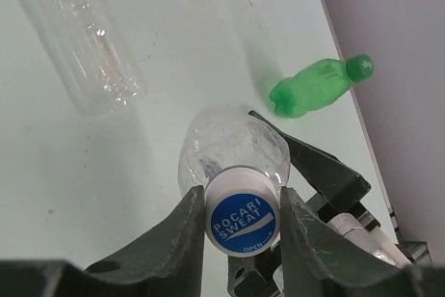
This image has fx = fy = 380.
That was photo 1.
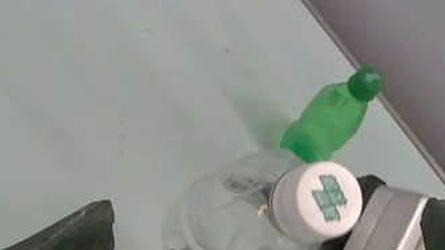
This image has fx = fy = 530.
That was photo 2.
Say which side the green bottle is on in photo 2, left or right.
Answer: right
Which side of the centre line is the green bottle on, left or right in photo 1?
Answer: right
